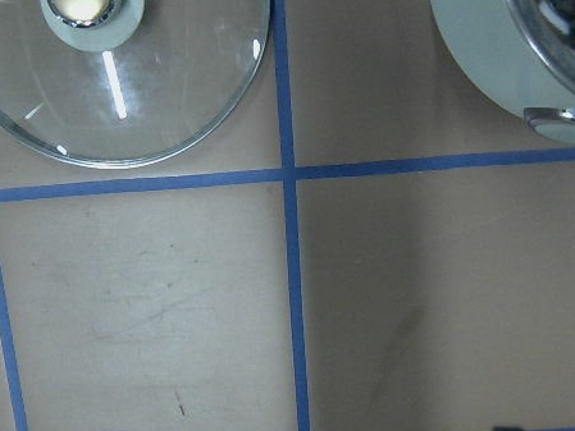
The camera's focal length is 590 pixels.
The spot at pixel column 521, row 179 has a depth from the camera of 46.2 cm.
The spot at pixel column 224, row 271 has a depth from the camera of 46.8 cm.
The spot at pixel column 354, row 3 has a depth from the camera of 43.2 cm.
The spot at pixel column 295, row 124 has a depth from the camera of 44.8 cm.
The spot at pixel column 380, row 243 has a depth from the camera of 46.8 cm.
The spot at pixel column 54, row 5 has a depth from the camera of 36.6 cm.
